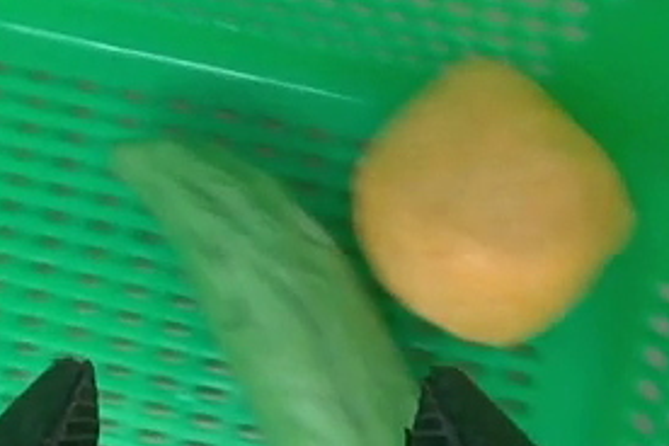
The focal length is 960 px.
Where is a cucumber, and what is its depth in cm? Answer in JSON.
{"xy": [316, 359], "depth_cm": 19.3}
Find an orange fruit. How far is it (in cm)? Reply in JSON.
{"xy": [488, 207], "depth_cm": 17.9}
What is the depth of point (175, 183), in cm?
20.7
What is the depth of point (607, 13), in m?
0.168
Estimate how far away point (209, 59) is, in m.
0.232
